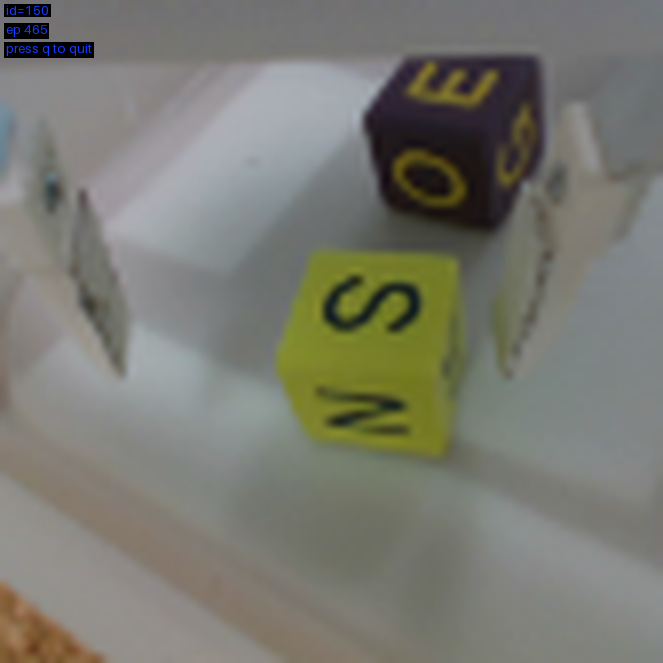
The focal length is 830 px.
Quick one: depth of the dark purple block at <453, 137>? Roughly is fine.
21 centimeters
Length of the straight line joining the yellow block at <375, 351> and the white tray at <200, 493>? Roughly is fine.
6 centimeters
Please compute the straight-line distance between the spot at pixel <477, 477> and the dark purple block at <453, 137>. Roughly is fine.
8 centimeters
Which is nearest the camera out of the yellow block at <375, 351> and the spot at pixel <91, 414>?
the yellow block at <375, 351>
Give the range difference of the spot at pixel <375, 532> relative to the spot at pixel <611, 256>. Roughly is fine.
-3 centimeters
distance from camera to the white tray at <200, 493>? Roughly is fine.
20 centimeters
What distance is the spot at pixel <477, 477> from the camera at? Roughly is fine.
19 centimeters
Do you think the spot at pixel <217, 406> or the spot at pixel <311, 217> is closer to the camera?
the spot at pixel <217, 406>
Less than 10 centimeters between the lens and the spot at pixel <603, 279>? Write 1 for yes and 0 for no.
0
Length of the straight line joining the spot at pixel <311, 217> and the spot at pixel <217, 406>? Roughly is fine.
7 centimeters
